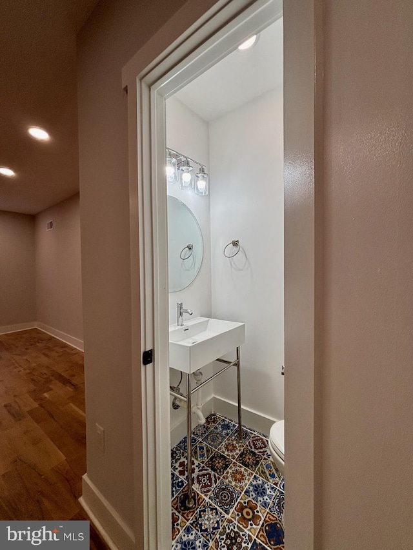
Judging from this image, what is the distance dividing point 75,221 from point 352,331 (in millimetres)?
4195

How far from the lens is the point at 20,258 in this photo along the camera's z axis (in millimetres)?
4727

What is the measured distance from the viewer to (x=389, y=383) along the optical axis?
393 mm

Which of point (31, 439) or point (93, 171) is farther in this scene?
point (31, 439)

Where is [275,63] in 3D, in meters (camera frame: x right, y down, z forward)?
(0.47, -1.44, 1.48)

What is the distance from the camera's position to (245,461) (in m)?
1.52

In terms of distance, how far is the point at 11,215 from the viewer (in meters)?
4.63

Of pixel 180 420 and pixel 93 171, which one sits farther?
pixel 180 420

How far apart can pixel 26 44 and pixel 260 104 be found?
5.02ft

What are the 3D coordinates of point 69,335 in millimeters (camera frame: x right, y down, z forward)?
(-2485, 1099, 3947)

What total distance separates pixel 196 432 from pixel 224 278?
1309 mm

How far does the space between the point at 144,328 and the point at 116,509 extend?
940 mm

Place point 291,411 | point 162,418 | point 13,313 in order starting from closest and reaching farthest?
point 291,411 < point 162,418 < point 13,313

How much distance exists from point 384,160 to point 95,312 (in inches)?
48.5

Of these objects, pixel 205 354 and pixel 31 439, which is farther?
pixel 31 439

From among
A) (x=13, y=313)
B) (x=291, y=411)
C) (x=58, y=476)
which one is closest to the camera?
(x=291, y=411)

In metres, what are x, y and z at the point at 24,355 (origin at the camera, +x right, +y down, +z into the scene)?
(-2.90, 1.28, 3.46)

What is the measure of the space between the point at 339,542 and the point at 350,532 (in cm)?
4

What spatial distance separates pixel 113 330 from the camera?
1.03 meters

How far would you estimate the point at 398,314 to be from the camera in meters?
0.39

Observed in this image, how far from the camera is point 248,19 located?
628mm

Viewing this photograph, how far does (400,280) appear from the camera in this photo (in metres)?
0.38

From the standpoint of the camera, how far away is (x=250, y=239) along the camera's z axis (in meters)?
1.86
